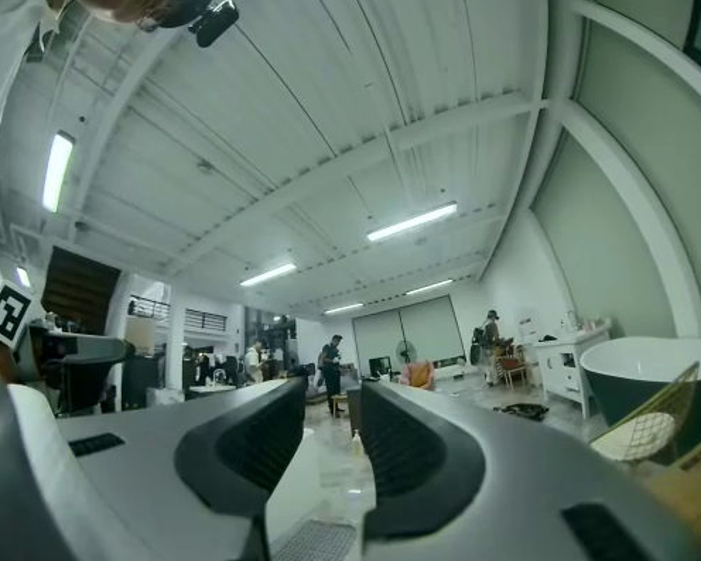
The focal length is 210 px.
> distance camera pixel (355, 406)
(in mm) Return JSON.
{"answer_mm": 2267}
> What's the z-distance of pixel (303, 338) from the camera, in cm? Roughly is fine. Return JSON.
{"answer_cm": 515}
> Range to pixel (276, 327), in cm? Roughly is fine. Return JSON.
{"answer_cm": 502}
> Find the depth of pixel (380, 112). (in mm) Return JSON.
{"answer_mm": 1371}
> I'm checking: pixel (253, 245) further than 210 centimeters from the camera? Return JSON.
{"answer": true}
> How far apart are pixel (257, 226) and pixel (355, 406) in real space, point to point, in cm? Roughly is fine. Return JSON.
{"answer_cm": 260}
